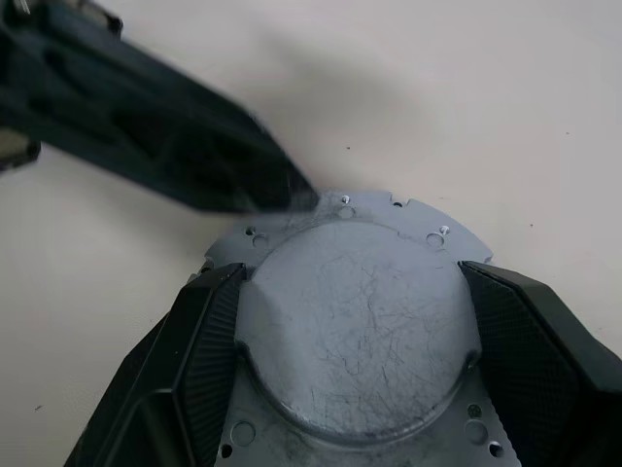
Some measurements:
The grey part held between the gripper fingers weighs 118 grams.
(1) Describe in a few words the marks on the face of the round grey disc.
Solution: Fine, criss-crossing scratches
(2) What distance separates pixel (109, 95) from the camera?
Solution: 7.2 cm
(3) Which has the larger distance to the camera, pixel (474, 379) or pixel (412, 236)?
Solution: Pixel (412, 236)
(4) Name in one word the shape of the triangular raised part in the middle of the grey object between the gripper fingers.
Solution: Circular
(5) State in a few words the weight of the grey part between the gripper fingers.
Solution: 118 grams
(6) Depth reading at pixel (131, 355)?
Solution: 6.3 cm
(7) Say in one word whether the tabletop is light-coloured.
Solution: Yes
